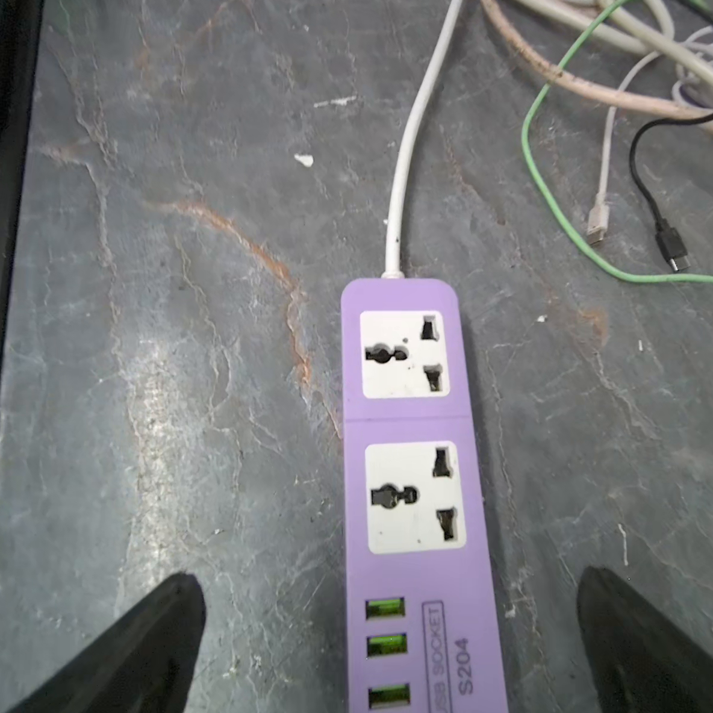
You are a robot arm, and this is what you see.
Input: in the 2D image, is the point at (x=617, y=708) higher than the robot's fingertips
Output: No.
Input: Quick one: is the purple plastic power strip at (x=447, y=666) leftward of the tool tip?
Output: no
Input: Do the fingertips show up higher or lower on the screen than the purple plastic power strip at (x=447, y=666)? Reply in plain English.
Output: In the image, the fingertips appear higher than the purple plastic power strip at (x=447, y=666).
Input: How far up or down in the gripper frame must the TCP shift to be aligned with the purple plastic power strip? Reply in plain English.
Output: Offset is 0.051 meters down.
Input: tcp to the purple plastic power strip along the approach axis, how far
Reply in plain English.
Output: Something like 0.011 meters.
